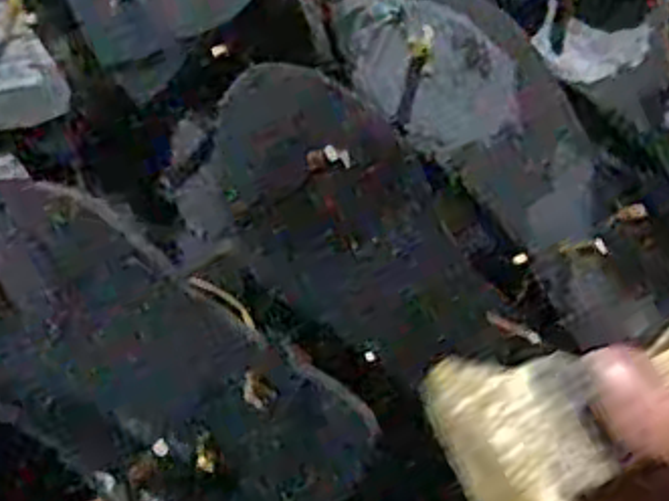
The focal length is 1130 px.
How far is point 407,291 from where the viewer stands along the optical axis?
58.8 cm

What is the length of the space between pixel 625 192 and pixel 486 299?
0.10 m

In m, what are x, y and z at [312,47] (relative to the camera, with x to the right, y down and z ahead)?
(-0.011, -0.104, 0.587)

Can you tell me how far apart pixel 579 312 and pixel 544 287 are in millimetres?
22

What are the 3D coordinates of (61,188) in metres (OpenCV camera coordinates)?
(-0.133, -0.030, 0.574)

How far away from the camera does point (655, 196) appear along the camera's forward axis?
0.61 meters

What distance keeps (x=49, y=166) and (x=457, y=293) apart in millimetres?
212

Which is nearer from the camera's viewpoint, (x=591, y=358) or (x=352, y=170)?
(x=591, y=358)

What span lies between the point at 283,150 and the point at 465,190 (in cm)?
9.6

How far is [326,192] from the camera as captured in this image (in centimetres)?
58.9

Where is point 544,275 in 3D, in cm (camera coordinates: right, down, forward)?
(11.1, 1.3, 59.1)

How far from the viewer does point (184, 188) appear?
0.59 metres

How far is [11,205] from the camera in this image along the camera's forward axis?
0.56 meters

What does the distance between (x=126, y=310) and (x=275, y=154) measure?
108mm

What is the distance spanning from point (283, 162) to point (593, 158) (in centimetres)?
16.9

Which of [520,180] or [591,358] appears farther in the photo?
[520,180]

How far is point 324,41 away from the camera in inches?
23.11

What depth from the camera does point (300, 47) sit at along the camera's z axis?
58.8cm

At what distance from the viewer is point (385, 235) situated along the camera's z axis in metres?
0.59

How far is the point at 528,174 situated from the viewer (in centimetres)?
60.0
